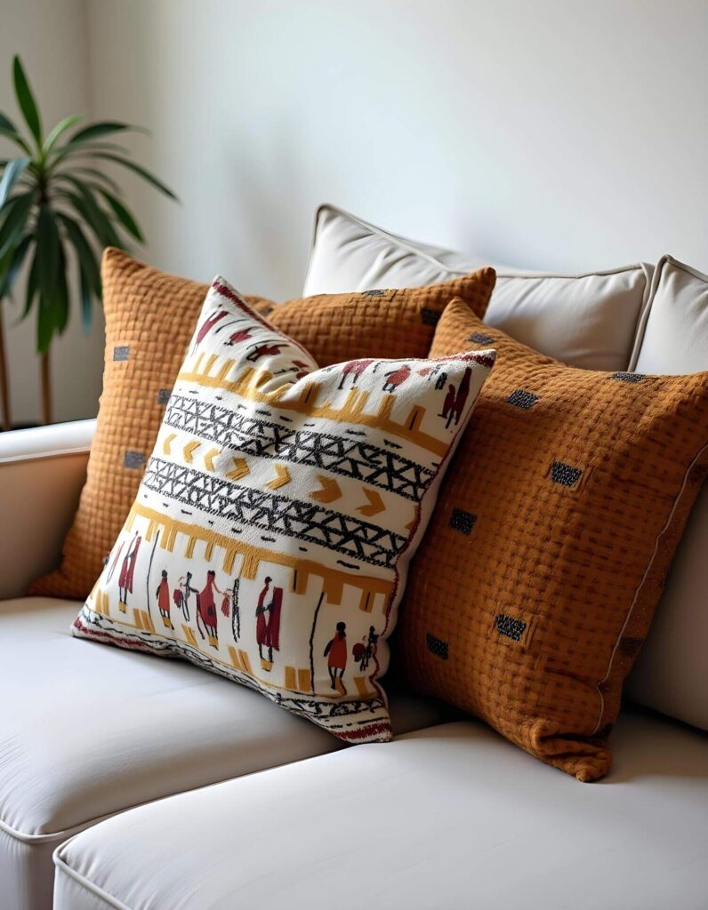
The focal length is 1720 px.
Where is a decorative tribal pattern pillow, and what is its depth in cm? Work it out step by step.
Position in the image: (285, 515)
Opposite edges: (226, 675), (339, 366)
Apparent span = √((339 − 226)² + (675 − 366)²) = 329 px
Real span ≈ 37.6 cm
Depth = focal length × real span / apparent span = 1720 × 37.6 / 329 = 196.6 cm
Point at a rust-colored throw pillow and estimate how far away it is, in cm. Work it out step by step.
Position in the image: (157, 363)
Opposite edges: (30, 592), (493, 271)
Apparent span = √((493 − 30)² + (592 − 271)²) = 563 px
Real span ≈ 75.6 cm
Depth = focal length × real span / apparent span = 1720 × 75.6 / 563 = 231.0 cm
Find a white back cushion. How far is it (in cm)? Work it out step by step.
Position in the image: (517, 296)
Opposite edges: (314, 243), (634, 329)
Apparent span = √((634 − 314)² + (329 − 243)²) = 331 px
Real span ≈ 43.0 cm
Depth = focal length × real span / apparent span = 1720 × 43.0 / 331 = 223.4 cm
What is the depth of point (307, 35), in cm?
290.4
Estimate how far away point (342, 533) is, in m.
1.938
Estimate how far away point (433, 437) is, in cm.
194.2
